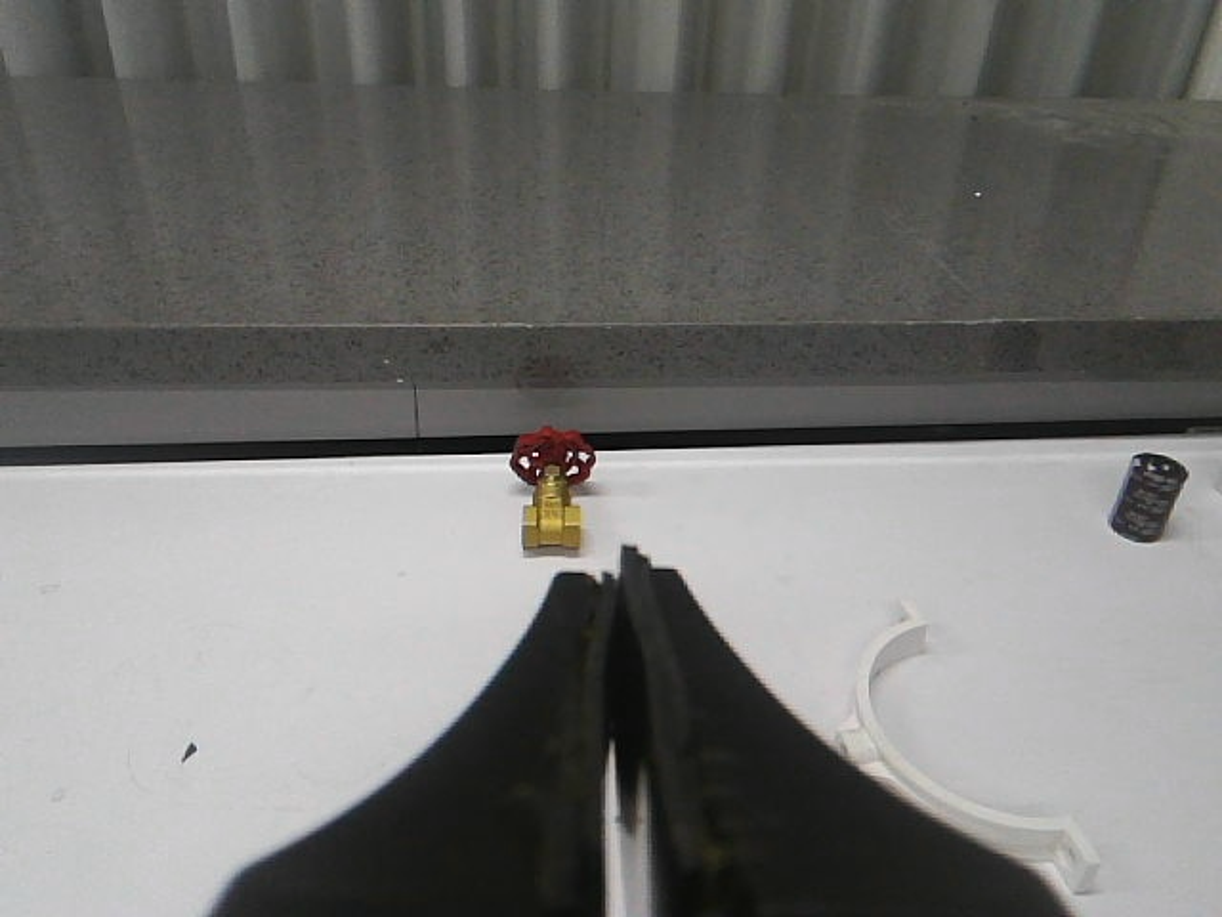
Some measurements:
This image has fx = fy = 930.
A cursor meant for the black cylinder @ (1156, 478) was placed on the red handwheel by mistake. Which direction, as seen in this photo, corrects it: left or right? right
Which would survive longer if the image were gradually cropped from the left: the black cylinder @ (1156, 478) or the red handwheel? the black cylinder
